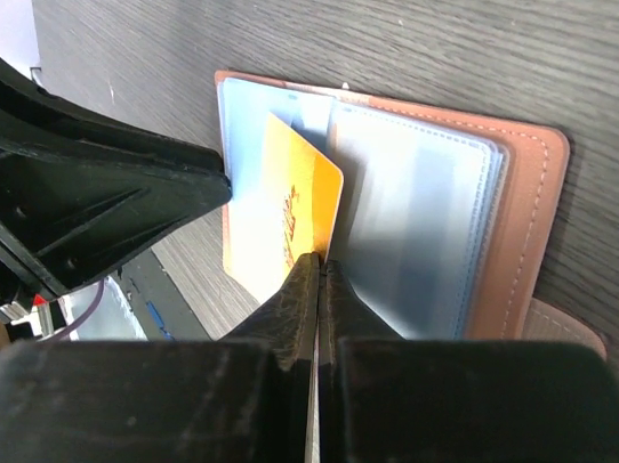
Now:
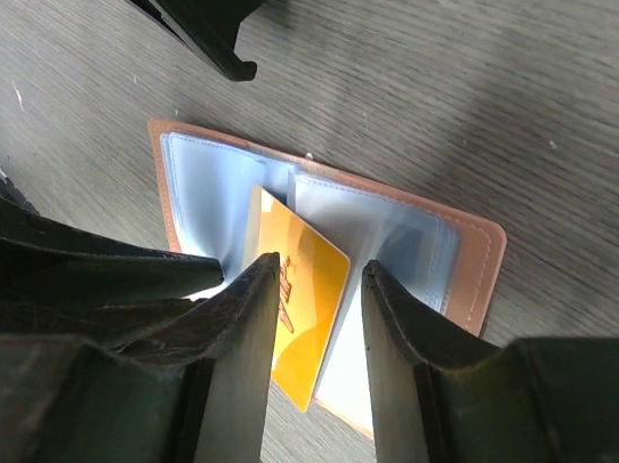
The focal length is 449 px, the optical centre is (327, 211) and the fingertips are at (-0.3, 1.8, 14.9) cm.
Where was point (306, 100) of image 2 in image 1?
[342, 23]
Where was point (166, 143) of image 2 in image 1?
[220, 92]
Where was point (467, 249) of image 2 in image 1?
[519, 169]
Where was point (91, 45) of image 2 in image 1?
[163, 23]
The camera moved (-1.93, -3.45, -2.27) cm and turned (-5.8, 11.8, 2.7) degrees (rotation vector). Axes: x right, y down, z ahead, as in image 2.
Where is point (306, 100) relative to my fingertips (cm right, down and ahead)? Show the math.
Same point in image 1: (342, 23)
Lens distortion: small
Without the rotation = (342, 23) rotated by (5.8, -11.8, -2.7) degrees = (236, -35)
Parallax in y = -35 − 100 = -135 px
Pixels from centre = -35 − 211 = -246 px
Depth = (focal length × move down − pixels from centre × move ahead) / parallax = (449 × (-3.45) − (-246) × (-2.27)) / (-135) = (-1549.05 − 558.42) / (-135) = -2107.47 / (-135) = 15.6 cm
Right of the camera = (x − centre x) × depth / focal length = (306 − 327) × 15.6 / 449 = -0.7 cm
Down from the camera = (y − centre y) × depth / focal length = (100 − 211) × 15.6 / 449 = -3.9 cm
From the fingertips = (right, down, depth) − fingertips = (-0.7, -3.9, 15.6) − (-0.3, 1.8, 14.9) = (-0.4, -5.7, 0.7) cm
Between the fingers? no
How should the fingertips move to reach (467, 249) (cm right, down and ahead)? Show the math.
Same point in image 1: (519, 169)
Lens distortion: small
Without the rotation = (519, 169) rotated by (5.8, -11.8, -2.7) degrees = (416, 120)
Parallax in y = 120 − 249 = -129 px
Pixels from centre = 120 − 211 = -91 px
Depth = (focal length × move down − pixels from centre × move ahead) / parallax = (449 × (-3.45) − (-91) × (-2.27)) / (-129) = (-1549.05 − 206.57) / (-129) = -1755.62 / (-129) = 13.6 cm
Right of the camera = (x − centre x) × depth / focal length = (467 − 327) × 13.6 / 449 = 4.2 cm
Down from the camera = (y − centre y) × depth / focal length = (249 − 211) × 13.6 / 449 = 1.2 cm
From the fingertips = (right, down, depth) − fingertips = (4.2, 1.2, 13.6) − (-0.3, 1.8, 14.9) = (4.5, -0.6, -1.3) cm
Between the fingers? maybe
